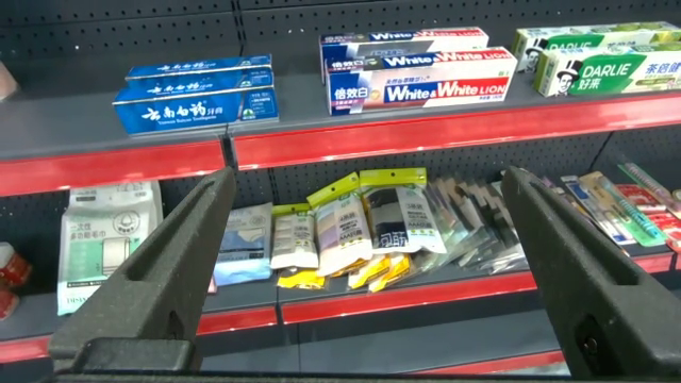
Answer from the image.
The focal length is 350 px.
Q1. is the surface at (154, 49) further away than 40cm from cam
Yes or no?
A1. Yes

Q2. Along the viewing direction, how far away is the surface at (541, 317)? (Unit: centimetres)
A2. 98.7cm

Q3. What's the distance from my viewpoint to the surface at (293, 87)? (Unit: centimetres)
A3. 49.1cm

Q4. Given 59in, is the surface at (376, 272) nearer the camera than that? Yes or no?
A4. Yes

